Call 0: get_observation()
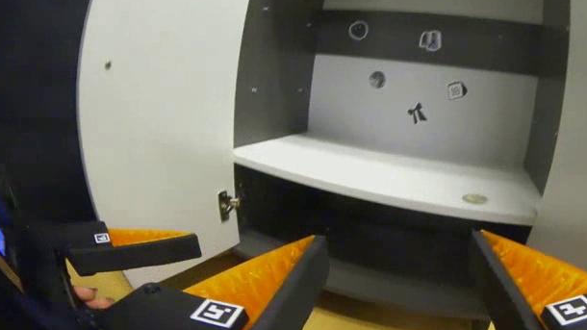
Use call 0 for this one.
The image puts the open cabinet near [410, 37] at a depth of 49.9 centimeters.
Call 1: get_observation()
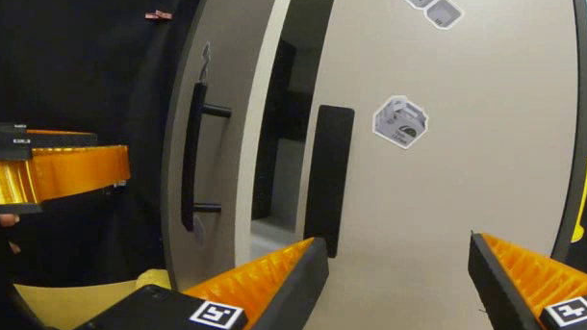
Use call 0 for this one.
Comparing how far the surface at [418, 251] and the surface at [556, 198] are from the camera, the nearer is the surface at [556, 198].
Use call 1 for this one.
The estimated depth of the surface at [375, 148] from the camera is 28.7 centimeters.
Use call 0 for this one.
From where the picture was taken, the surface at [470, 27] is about 42.9 centimeters away.
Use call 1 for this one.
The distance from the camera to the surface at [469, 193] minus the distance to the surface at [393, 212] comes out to -3.8 centimeters.
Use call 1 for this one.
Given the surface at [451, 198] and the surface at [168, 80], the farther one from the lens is the surface at [168, 80].
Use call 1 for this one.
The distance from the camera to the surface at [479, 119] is 23.4 centimeters.
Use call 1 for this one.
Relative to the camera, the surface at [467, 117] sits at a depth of 24.0 centimeters.
